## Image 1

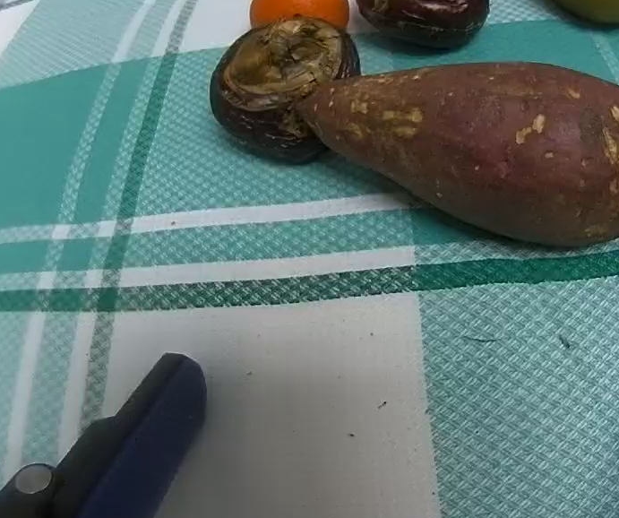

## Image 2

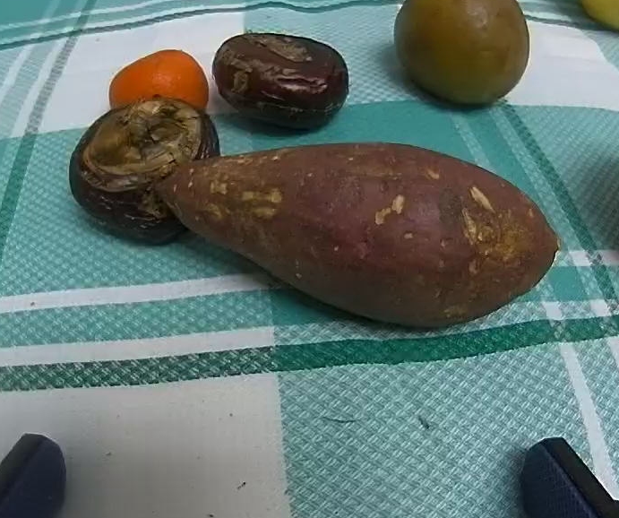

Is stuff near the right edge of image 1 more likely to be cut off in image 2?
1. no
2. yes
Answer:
1.
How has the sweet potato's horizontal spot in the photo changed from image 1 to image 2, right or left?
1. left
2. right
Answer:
1.
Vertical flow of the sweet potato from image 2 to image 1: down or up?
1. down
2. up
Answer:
2.
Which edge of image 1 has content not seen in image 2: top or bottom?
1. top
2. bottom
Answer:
2.
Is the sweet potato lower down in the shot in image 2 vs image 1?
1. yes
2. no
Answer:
1.
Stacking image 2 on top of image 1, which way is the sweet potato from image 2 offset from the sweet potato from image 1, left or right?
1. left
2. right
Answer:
1.
